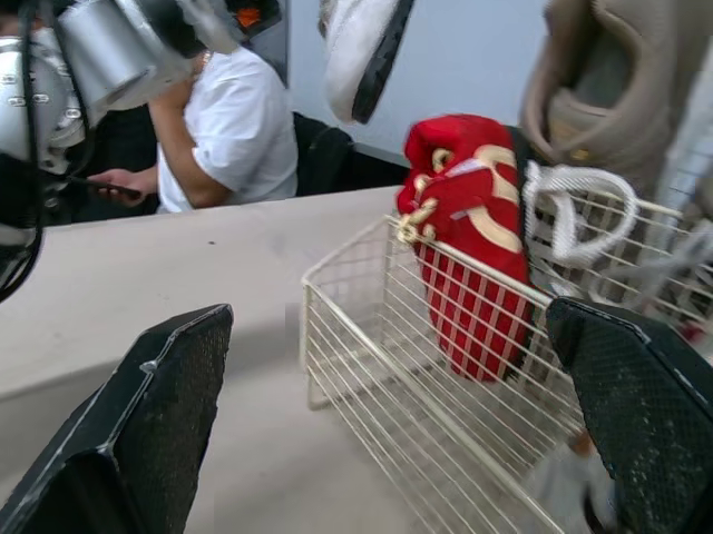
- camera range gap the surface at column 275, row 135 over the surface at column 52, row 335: 525 millimetres.
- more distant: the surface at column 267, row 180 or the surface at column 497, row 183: The surface at column 267, row 180.
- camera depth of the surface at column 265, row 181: 923 millimetres.
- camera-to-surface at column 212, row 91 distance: 832 millimetres.
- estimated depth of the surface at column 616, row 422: 76 millimetres.
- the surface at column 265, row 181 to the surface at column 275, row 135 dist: 99 millimetres.
